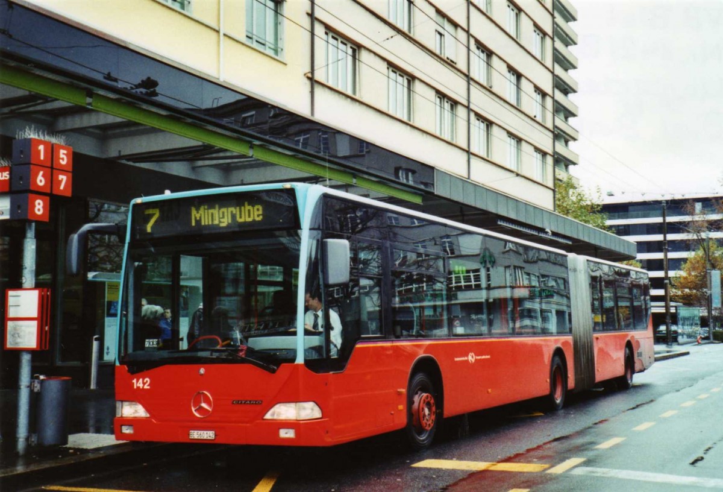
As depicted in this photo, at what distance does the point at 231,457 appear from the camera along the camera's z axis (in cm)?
988

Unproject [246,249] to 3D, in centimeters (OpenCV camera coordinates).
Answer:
(-113, 4, 823)

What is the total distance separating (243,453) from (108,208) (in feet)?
26.5

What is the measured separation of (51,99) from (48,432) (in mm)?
4385

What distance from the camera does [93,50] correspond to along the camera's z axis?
35.3 ft

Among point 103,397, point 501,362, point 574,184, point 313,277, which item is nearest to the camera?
point 313,277

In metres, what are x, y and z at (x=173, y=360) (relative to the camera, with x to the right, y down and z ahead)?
(-1.85, 1.13, 8.27)

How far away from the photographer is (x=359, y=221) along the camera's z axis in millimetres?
8938

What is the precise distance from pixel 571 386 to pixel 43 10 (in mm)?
10933

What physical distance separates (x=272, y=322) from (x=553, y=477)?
3039 mm

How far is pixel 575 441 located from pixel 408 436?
2.33 meters

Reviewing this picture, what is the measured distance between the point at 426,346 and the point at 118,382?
360 centimetres

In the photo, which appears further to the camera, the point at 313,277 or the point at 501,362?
the point at 501,362

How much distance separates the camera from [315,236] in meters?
8.06

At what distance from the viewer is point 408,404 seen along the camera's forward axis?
9.64 metres

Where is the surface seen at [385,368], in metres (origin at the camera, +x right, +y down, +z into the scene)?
(0.26, 1.32, 9.09)

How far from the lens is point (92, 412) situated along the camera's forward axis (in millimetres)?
12820

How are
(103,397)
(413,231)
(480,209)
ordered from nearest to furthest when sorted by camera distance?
(413,231), (103,397), (480,209)

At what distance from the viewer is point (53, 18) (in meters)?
10.2

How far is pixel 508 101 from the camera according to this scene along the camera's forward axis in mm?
33969

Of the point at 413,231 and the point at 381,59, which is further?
the point at 381,59

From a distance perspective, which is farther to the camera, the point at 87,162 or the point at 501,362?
the point at 87,162

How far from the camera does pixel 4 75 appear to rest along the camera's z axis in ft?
32.1
